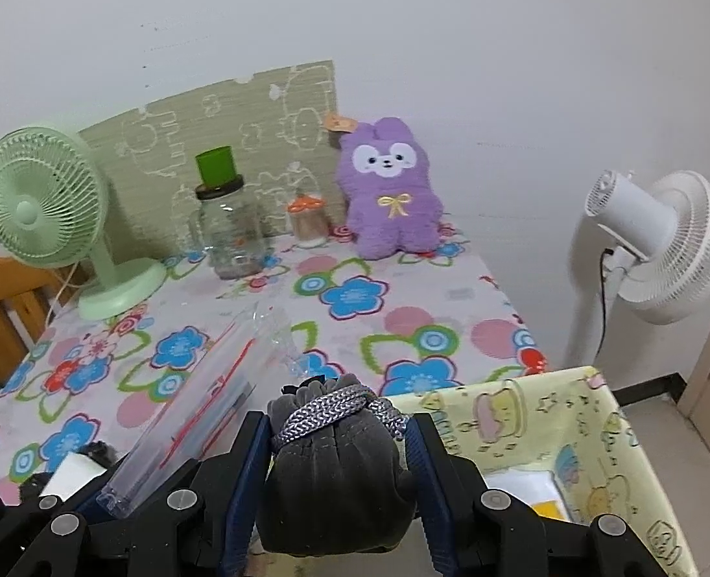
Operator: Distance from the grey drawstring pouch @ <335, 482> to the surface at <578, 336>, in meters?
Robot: 0.955
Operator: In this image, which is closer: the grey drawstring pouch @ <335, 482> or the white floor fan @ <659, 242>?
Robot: grey drawstring pouch
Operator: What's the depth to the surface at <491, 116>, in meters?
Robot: 0.612
